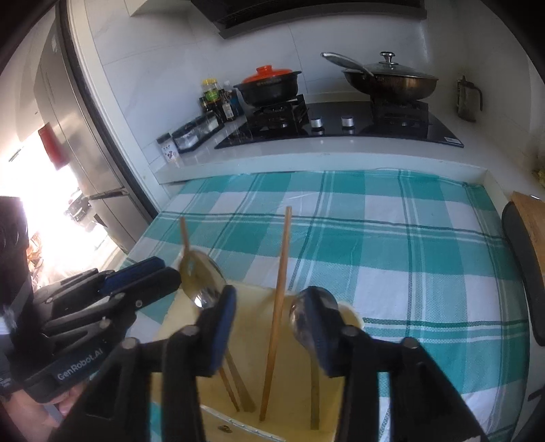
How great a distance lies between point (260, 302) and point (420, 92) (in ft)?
2.158

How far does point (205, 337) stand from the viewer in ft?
0.238

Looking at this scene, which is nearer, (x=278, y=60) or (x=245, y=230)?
(x=245, y=230)

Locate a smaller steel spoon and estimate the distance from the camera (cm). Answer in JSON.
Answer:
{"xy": [298, 317], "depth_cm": 13.8}

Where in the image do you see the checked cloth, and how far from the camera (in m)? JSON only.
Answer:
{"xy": [409, 255], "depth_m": 0.265}

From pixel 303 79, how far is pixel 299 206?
0.745m

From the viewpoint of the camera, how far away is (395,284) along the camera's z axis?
0.802 feet

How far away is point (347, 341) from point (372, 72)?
1.949ft

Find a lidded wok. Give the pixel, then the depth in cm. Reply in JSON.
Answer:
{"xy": [392, 82], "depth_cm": 36.1}

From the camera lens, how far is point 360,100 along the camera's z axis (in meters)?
0.722

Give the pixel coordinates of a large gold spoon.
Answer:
[201, 275]

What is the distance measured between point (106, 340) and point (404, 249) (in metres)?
0.354

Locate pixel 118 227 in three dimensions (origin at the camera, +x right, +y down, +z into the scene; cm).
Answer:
(-104.0, -5.1, 117.3)

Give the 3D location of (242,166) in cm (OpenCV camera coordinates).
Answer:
(-7.3, -18.5, 53.7)

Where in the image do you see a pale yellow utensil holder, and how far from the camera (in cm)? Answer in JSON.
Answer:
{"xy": [245, 313], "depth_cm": 16.4}

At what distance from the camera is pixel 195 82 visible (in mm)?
768

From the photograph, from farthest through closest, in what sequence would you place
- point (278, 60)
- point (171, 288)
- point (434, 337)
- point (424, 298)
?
1. point (278, 60)
2. point (424, 298)
3. point (434, 337)
4. point (171, 288)

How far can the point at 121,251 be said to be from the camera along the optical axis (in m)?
1.936

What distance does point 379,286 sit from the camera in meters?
0.251

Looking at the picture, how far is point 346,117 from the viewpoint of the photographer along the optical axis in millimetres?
476

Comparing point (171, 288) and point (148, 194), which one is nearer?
point (171, 288)

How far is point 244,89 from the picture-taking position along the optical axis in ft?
1.927
